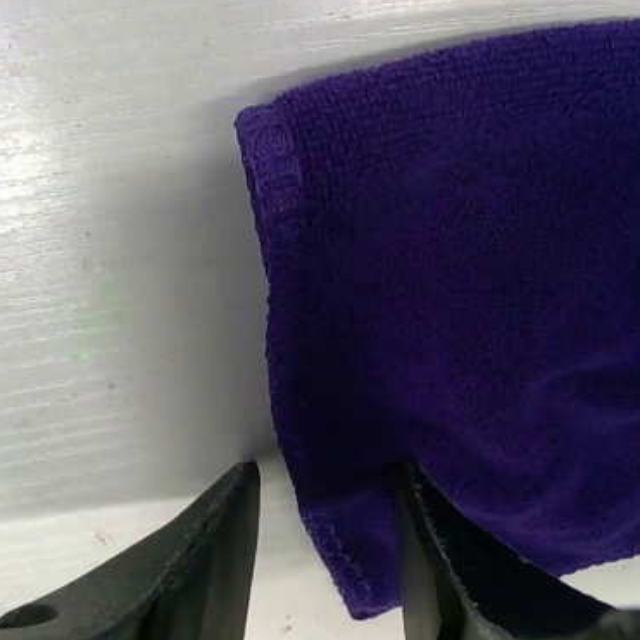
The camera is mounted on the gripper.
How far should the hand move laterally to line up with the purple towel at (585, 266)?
Right by 0.052 meters.
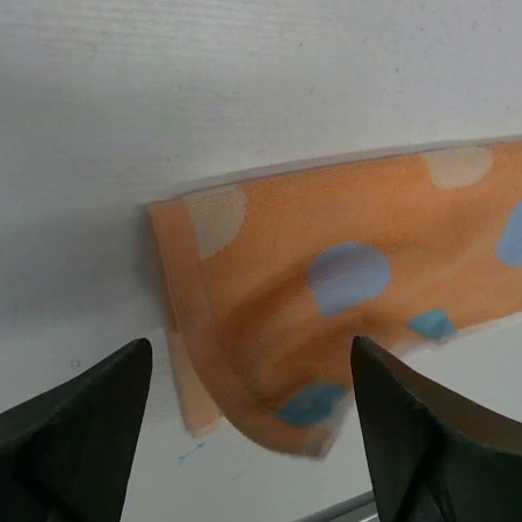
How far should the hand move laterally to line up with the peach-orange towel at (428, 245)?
Right by 0.090 meters.
